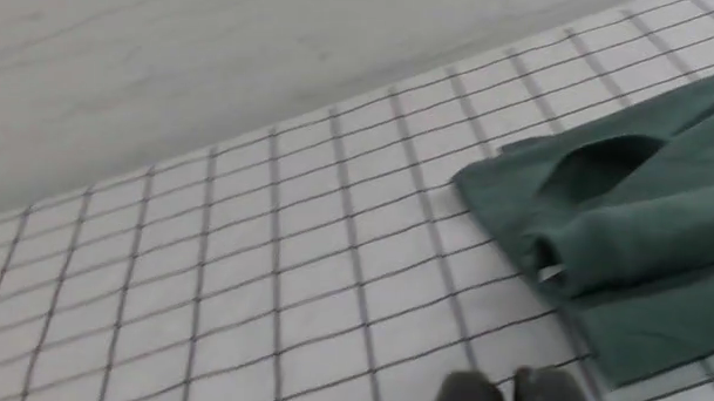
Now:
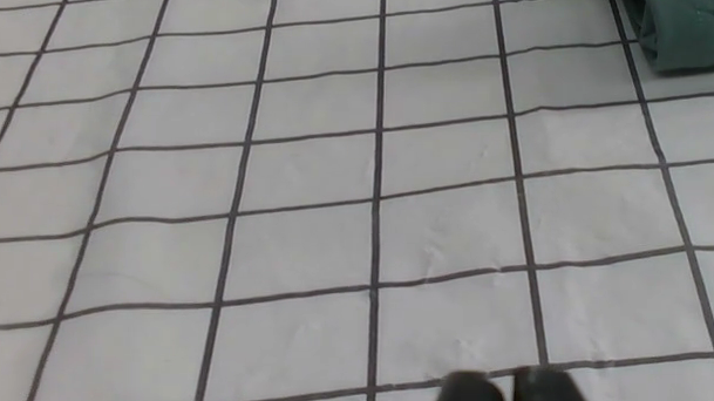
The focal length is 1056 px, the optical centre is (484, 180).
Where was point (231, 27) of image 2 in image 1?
out of view
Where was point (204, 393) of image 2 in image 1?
out of view
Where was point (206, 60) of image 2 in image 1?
out of view
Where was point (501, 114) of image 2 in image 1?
out of view
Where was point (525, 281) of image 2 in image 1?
out of view
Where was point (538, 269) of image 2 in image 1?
out of view
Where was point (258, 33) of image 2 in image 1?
out of view
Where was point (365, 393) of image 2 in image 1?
out of view
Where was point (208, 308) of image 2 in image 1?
out of view
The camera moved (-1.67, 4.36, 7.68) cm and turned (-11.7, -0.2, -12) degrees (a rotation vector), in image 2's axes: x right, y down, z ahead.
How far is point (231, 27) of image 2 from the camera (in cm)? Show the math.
Match in image 1: out of view, so can't triangulate
Estimated depth: about 44.1 cm
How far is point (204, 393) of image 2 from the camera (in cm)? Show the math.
Match in image 1: out of view, so can't triangulate
Estimated depth: about 29.2 cm
